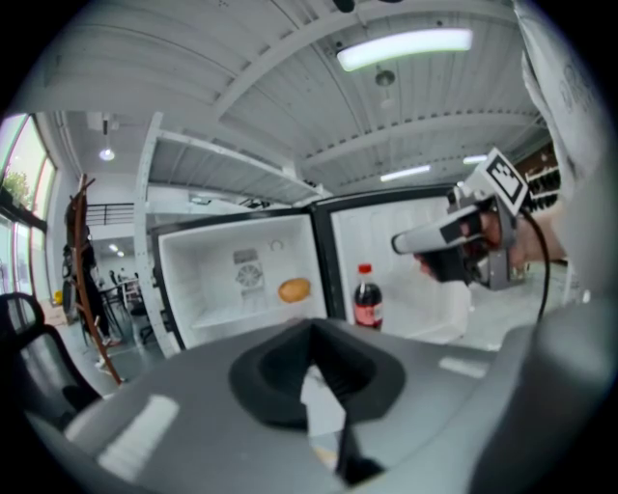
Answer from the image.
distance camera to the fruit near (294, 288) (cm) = 39
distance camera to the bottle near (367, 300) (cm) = 28
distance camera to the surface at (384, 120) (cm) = 165
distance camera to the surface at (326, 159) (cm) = 245
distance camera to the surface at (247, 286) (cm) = 49
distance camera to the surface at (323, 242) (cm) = 33
